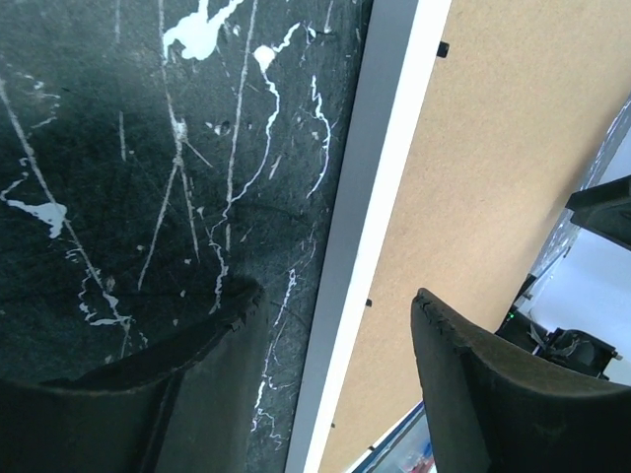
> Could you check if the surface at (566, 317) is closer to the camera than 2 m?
yes
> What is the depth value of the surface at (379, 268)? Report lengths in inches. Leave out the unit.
7.7
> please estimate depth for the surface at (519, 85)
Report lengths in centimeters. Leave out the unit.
19.5
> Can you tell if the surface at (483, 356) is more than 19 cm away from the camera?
no
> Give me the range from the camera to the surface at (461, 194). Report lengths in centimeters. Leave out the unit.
21.7
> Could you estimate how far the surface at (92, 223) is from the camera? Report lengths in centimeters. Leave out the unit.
9.4
